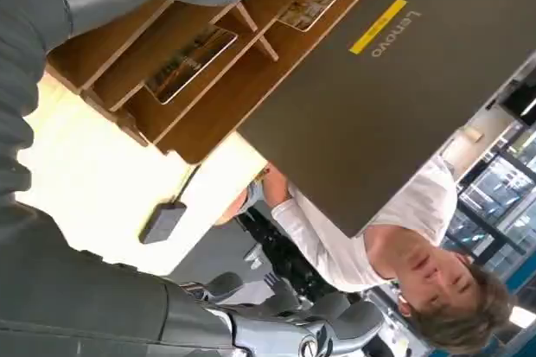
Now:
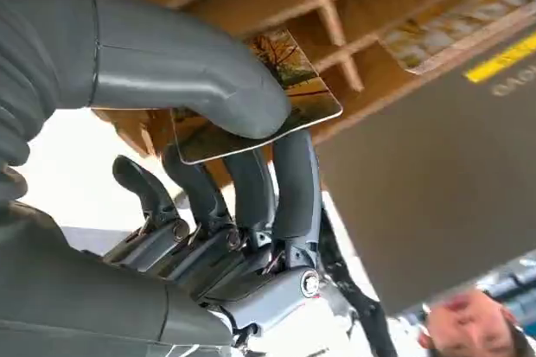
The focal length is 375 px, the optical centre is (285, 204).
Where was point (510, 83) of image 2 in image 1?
[381, 46]
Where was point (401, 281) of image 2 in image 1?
[350, 207]
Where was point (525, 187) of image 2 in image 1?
[414, 110]
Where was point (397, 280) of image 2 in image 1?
[347, 208]
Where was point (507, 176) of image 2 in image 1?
[400, 107]
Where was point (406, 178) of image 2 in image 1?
[330, 134]
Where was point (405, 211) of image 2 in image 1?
[337, 157]
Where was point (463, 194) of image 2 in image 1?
[374, 130]
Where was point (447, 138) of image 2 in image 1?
[350, 97]
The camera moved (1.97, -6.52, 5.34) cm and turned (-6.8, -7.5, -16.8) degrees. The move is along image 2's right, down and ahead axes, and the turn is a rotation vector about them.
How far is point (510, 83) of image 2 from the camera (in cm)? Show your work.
Match in image 1: (381, 46)
Lens distortion: small
Corrected for the turn = (381, 46) rotated by (6.8, 7.5, 16.8) degrees = (496, 28)
Disparity in y = 28 - 83 = -55 px
Pixels from centre = 28 - 204 = -176 px
Depth = (focal length × move down - pixels from centre × move ahead) / disparity = (375 × (-6.52) - (-176) × 5.34) / (-55) = (-2445 - (-939.84)) / (-55) = -1505.16 / (-55) = 27.4 cm
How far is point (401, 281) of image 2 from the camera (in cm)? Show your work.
Match in image 1: (350, 207)
Lens distortion: small
Corrected for the turn = (350, 207) rotated by (6.8, 7.5, 16.8) degrees = (404, 189)
Disparity in y = 189 - 281 = -92 px
Pixels from centre = 189 - 204 = -15 px
Depth = (focal length × move down - pixels from centre × move ahead) / disparity = (375 × (-6.52) - (-15) × 5.34) / (-92) = (-2445 - (-80.1)) / (-92) = -2364.9 / (-92) = 25.7 cm
